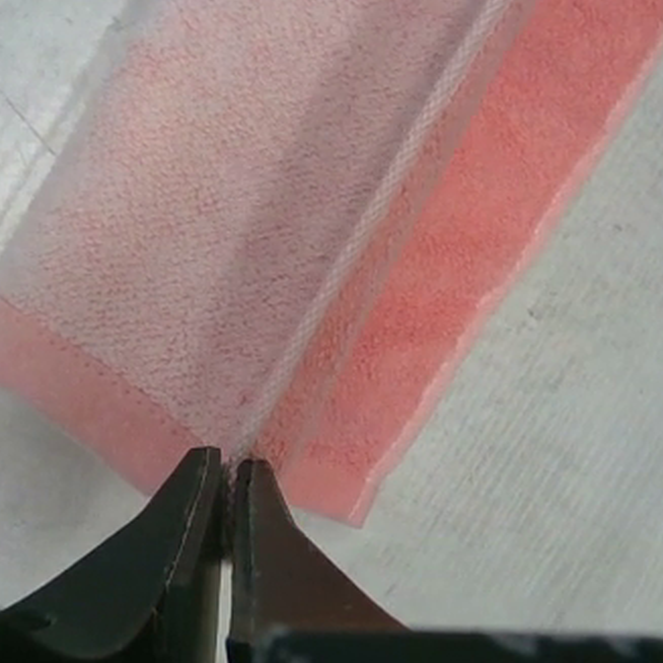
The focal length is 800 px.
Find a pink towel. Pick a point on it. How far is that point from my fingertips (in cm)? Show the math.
Where the fingertips would meet: at (228, 476), depth ≈ 14.9 cm
Pink towel: at (262, 254), depth ≈ 21.1 cm
Forward = object depth - fingertip depth = 21.1 - 14.9 = 6.2 cm
Right of the fingertips ≈ 0.7 cm
Down from the fingertips ≈ -5.1 cm
Distance = sqrt(forward^2 + right^2 + down^2) = sqrt(6.2^2 + 0.7^2 + (-5.1)^2) = 8.1 cm
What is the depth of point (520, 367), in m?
0.243
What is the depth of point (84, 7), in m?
0.204
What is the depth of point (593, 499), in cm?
25.5
